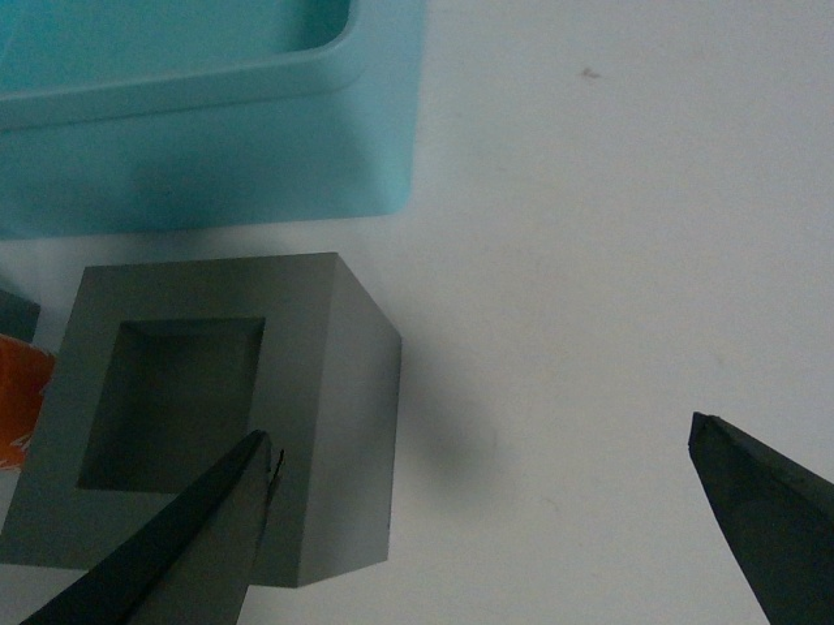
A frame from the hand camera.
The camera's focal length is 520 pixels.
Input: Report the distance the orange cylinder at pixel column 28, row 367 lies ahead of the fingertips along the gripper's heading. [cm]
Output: 6.9 cm
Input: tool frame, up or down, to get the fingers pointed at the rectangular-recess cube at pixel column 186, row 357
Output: down
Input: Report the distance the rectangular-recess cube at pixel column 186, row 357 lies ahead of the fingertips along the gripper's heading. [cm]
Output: 5.9 cm
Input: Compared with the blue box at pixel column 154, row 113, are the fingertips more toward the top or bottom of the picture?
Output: bottom
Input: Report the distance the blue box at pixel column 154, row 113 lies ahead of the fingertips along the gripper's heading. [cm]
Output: 11.1 cm
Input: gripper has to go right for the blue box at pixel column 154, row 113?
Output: nope
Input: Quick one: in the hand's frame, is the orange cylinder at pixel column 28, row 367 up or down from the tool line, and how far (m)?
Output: down: 0.034 m
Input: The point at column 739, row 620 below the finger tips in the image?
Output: yep
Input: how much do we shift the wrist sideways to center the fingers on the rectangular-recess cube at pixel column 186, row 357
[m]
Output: left: 0.081 m
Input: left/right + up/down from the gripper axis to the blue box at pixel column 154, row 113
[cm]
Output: left: 9.8 cm, up: 4.3 cm
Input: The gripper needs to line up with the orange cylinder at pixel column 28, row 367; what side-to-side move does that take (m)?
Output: left: 0.143 m
